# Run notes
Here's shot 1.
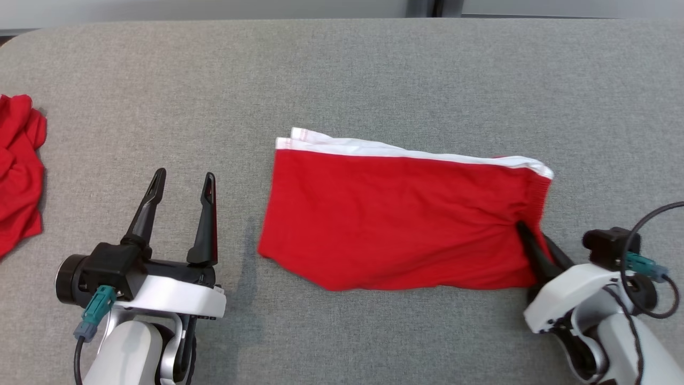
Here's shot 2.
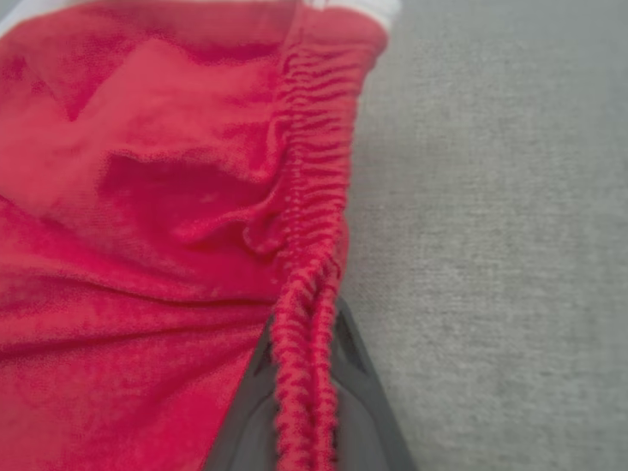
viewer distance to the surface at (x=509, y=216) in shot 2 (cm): 10.1
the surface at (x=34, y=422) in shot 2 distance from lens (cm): 9.4
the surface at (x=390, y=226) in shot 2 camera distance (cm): 10.7
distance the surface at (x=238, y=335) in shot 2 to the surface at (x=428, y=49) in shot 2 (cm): 11.9
